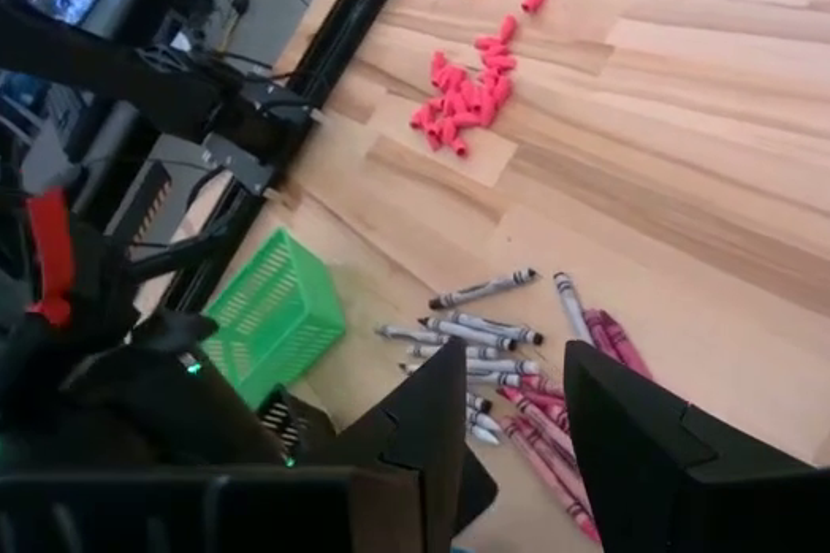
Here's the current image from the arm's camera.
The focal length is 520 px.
Question: Tell me the along-axis distance from the gripper's tips to the red crayon at (593,316).
Answer: Counting only the direction the gripper points, the red crayon at (593,316) is ahead of the jaw tips by 19.5 cm.

Question: Tell me the along-axis distance from the gripper's tips to the grey-white crayon at (564,286).
Answer: Counting only the direction the gripper points, the grey-white crayon at (564,286) is ahead of the jaw tips by 22.1 cm.

Question: Tell me the along-axis distance from the gripper's tips to the pink crayon at (575,511).
Answer: Counting only the direction the gripper points, the pink crayon at (575,511) is ahead of the jaw tips by 12.5 cm.

Question: Aligning with the pink crayon at (575,511). Lateral correction? Vertical correction?
Answer: Aiming the tool tip at the pink crayon at (575,511) without moving forward requires 4.8 cm to the right and 17.0 cm down.

Question: left or right to line up w/ the red crayon at (593,316)?
Answer: In the photo, the red crayon at (593,316) is found to the right of the gripper.

